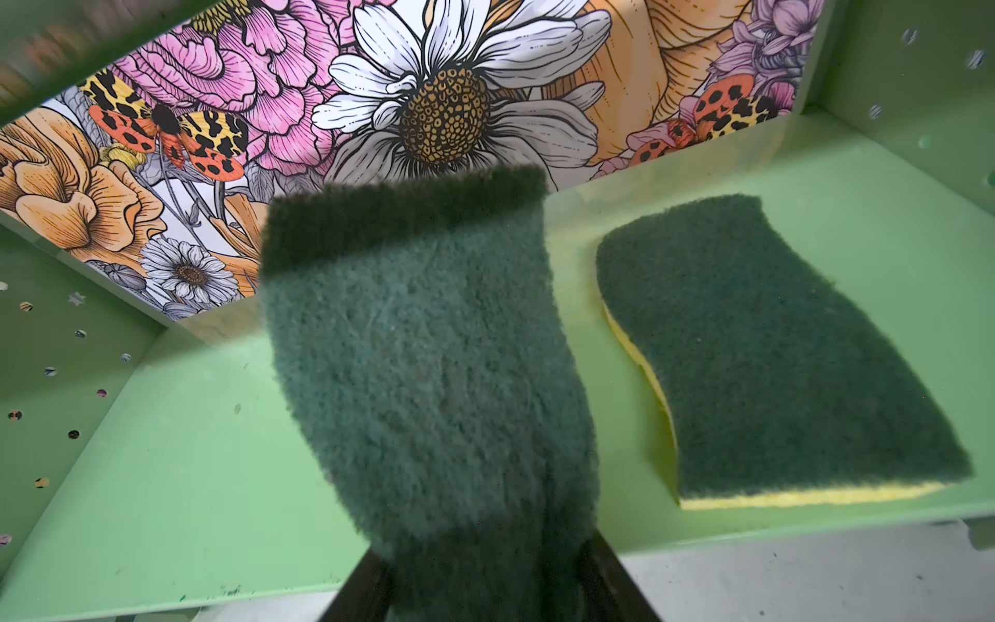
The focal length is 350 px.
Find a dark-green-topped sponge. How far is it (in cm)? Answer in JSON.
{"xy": [806, 418], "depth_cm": 9.7}
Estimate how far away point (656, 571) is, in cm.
20.7
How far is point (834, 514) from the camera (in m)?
0.103
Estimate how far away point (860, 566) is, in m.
0.183
